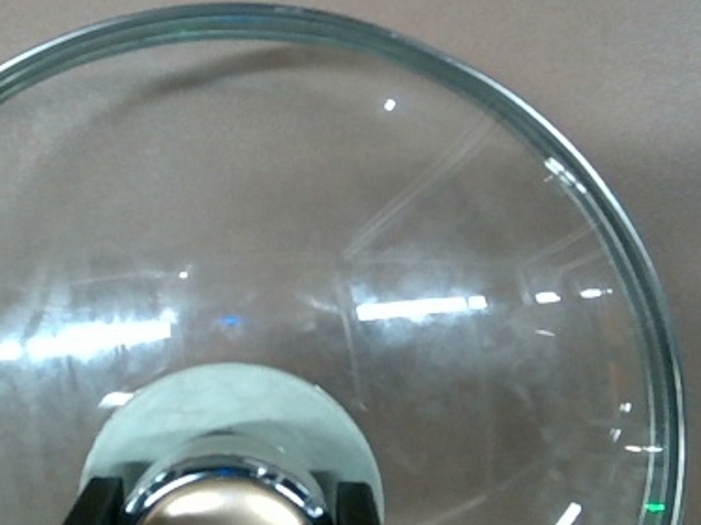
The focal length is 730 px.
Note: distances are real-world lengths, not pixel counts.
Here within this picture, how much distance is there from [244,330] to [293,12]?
92 mm

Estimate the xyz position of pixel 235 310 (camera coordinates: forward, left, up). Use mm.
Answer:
(217, 35, -14)

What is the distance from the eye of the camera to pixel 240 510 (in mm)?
133

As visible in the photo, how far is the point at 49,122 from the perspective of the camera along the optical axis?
203mm

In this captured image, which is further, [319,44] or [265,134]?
[265,134]

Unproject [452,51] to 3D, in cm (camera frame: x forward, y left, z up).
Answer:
(23.3, -3.2, 6.6)

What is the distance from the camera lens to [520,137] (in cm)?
20.1

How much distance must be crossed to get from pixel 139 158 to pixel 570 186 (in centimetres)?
12.2

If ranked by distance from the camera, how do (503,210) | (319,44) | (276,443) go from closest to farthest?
1. (276,443)
2. (319,44)
3. (503,210)

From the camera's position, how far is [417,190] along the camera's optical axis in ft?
0.711

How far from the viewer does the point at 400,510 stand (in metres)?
0.229

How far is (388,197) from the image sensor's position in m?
0.218

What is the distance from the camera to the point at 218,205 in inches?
8.52

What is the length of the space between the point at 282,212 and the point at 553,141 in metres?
0.078

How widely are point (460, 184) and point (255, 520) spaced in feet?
0.386

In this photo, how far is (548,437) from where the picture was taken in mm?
221

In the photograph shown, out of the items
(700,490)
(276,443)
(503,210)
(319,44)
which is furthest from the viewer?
(700,490)

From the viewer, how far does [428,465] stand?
228mm

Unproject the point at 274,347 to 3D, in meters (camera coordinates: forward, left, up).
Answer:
(0.219, 0.023, -0.026)

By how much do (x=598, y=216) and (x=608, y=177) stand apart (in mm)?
46

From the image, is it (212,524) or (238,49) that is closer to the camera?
(212,524)

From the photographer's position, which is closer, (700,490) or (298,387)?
(298,387)

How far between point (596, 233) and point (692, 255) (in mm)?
59
